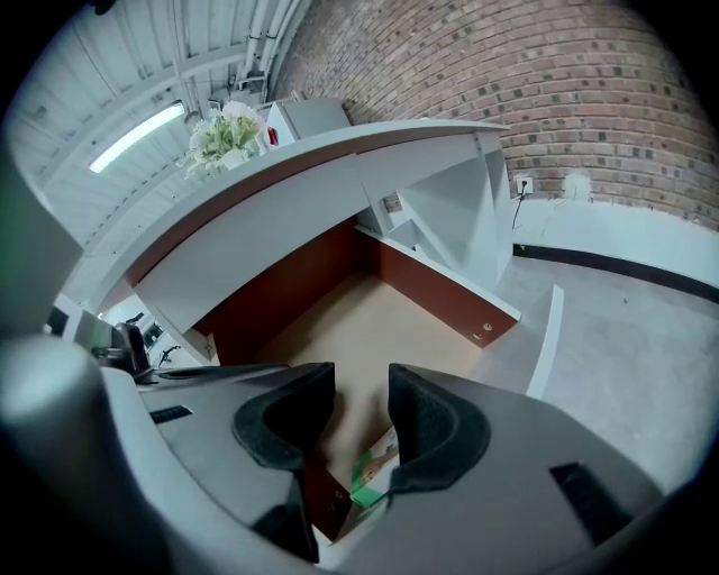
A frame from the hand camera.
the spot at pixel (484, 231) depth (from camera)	62 cm
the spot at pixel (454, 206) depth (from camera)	65 cm
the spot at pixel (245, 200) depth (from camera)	15 cm
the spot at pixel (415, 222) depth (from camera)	89 cm
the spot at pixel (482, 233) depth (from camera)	63 cm
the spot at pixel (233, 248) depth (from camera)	17 cm
